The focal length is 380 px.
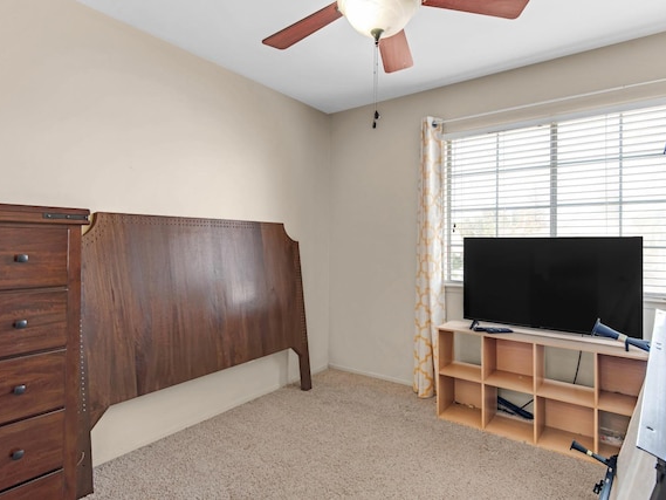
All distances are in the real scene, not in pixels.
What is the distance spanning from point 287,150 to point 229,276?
131 cm

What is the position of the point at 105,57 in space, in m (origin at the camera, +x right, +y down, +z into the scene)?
(-1.31, -1.11, 2.28)

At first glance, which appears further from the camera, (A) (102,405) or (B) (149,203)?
(B) (149,203)

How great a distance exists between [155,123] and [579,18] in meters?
2.65

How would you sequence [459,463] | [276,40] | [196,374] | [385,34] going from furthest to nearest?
[196,374], [459,463], [276,40], [385,34]

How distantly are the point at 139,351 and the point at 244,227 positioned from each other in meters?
1.13

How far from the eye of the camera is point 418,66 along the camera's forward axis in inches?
111

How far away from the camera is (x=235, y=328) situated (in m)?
2.87

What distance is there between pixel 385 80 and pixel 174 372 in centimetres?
264

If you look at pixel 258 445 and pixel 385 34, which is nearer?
pixel 385 34

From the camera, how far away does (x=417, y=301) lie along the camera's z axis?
3238 millimetres

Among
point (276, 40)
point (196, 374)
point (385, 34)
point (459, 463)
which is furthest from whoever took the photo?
point (196, 374)

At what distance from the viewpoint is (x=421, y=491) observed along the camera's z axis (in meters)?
1.95

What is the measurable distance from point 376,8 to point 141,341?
7.02 feet

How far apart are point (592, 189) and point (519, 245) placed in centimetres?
62

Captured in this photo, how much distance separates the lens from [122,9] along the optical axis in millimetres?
2218

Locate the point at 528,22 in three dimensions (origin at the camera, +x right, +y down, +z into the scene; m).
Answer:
(1.17, -1.36, 2.25)

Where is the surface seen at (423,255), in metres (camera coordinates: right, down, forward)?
(0.75, 0.05, 3.16)

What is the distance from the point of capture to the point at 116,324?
2228 millimetres

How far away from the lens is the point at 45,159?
207 centimetres

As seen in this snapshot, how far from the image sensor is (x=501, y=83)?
9.62ft

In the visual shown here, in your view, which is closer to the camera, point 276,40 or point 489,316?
point 276,40

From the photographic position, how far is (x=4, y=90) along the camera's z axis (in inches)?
75.9
